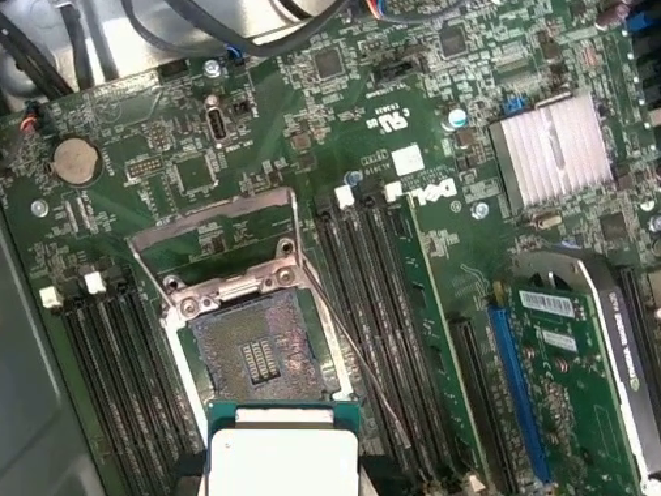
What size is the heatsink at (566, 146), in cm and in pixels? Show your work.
True span ≈ 4.8 cm
Opposite edges: (500, 166), (603, 136)
Span in pixels = √((603 − 500)² + (166 − 136)²) = 107 px
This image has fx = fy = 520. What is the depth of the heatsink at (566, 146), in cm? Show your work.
Depth = focal length × true span / span in pixels = 520 × 4.8 / 107 = 23.3 cm
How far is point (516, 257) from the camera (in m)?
0.222
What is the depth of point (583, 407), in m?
0.200
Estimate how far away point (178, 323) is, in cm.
24.3
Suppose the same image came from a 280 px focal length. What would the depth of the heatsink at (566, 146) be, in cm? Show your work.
Depth = focal length × true span / span in pixels = 280 × 4.8 / 107 = 12.6 cm
